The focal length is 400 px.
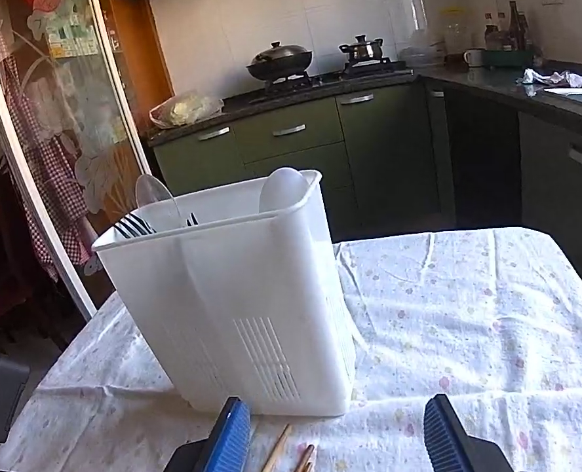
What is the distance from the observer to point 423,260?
16.14 inches

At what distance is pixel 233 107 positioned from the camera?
1.879m

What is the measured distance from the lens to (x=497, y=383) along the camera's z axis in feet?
0.793

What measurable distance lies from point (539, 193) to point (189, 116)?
151.7 cm

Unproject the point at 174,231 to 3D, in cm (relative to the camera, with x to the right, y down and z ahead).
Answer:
(-6.2, -0.4, 20.8)

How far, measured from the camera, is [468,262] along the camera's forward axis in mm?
386

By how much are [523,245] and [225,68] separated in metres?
2.109

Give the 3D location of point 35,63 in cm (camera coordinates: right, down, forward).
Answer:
(-84.9, -61.1, 105.9)

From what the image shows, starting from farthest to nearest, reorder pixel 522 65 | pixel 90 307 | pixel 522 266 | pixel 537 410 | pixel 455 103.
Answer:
pixel 522 65, pixel 455 103, pixel 90 307, pixel 522 266, pixel 537 410

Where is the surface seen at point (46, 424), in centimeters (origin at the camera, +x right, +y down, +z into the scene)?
(-25.8, 17.7, 32.7)

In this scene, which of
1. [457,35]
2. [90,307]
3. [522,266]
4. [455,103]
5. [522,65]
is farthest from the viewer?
[457,35]

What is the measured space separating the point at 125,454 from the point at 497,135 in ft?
3.668

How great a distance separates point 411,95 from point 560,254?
58.21 inches

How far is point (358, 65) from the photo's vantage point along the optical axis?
73.64 inches

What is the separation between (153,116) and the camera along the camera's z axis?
71.84 inches

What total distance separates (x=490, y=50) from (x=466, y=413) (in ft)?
5.833

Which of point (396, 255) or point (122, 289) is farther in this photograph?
point (396, 255)

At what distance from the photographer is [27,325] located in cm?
224.1

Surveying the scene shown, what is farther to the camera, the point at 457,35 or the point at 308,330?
the point at 457,35

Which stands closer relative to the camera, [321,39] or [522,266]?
[522,266]

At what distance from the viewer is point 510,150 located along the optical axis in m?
0.937

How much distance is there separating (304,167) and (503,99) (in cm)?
106.2

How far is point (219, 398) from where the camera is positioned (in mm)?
276
